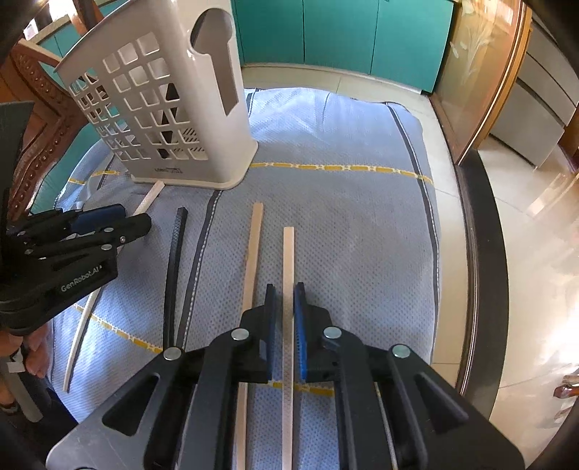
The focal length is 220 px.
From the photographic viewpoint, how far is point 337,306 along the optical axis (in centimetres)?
12.2

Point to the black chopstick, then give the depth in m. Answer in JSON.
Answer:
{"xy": [173, 260], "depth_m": 0.140}

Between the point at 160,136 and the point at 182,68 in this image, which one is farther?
the point at 160,136

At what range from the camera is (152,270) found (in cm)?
13.9

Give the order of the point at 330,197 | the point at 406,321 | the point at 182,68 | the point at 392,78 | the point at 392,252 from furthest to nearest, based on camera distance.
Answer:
1. the point at 392,78
2. the point at 330,197
3. the point at 392,252
4. the point at 406,321
5. the point at 182,68

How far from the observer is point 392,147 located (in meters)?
0.174

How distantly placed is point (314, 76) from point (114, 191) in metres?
1.281

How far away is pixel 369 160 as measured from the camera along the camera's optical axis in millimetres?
169

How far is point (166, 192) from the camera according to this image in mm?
172

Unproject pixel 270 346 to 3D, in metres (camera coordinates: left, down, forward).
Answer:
(0.006, 0.042, 0.077)

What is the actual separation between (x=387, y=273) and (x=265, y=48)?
150.9 centimetres

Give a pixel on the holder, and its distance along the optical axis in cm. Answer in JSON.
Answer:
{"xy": [216, 152], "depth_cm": 13.9}

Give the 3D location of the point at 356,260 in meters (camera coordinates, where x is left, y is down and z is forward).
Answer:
(-0.043, 0.016, 0.133)

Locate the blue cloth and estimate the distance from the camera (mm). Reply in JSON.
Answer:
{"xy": [362, 235], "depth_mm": 141}

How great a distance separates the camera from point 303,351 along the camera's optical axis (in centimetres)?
7.3

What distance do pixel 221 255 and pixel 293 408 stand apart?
0.344 ft

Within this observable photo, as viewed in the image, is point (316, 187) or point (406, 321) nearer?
point (406, 321)

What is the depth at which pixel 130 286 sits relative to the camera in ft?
0.439

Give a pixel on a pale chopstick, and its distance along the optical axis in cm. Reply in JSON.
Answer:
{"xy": [288, 253], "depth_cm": 13.8}

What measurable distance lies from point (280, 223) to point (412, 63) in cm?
139.5

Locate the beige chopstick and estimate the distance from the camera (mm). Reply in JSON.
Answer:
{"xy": [253, 246], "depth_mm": 142}

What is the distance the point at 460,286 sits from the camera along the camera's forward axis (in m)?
0.515
